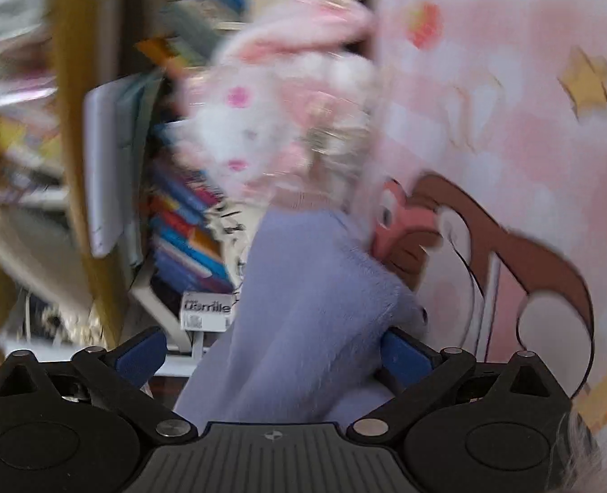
I want to know how far point (x=39, y=386) is from the camera.
Approximately 5.4 cm.
Which is farther from the spot the photo was taken from, point (x=146, y=348) or point (x=408, y=403)?
Point (x=146, y=348).
Report the depth value at point (x=20, y=439).
Approximately 3.6 cm.
Depth of point (x=442, y=393) from the viewer?
Approximately 6.8 cm.
Give me the range from the camera to point (x=515, y=383).
Approximately 7.1 cm.
What distance separates point (x=183, y=269) from the camera?
Approximately 56.0 cm.
